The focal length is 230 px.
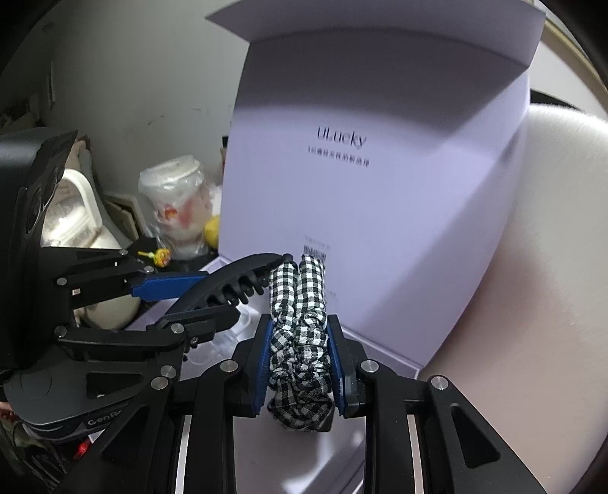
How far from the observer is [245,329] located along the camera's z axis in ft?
0.764

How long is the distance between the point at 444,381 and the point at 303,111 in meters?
0.174

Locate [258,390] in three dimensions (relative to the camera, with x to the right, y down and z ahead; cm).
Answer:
(-1.4, 4.5, 7.1)

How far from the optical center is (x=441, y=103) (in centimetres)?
9.2

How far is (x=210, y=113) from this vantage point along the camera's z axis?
0.385 metres

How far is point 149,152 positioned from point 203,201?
1.471 ft

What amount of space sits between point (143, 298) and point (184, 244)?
8.34 inches

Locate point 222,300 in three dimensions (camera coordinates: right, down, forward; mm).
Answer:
(-50, 27, 145)

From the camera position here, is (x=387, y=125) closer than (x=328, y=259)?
Yes

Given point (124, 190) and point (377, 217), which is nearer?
point (377, 217)

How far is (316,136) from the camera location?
14.3 cm

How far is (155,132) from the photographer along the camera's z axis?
472 mm

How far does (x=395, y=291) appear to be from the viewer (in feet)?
0.471

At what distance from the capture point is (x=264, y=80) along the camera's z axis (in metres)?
0.149

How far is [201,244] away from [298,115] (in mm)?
248

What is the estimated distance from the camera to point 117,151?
59.8 centimetres

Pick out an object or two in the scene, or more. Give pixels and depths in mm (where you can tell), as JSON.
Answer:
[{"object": "tray", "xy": [384, 357]}, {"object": "clip", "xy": [224, 283], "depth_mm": 147}, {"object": "scrunchie", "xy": [298, 334], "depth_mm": 99}]

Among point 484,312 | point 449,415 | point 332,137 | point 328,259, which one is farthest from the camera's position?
point 328,259
